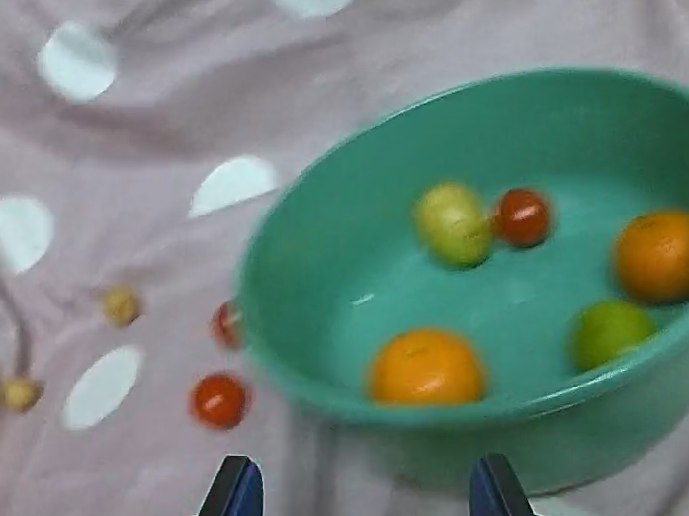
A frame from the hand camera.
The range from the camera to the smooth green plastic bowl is 0.29 m.
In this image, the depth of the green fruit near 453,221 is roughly 0.30 m.
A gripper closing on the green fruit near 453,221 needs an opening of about 0.04 m.
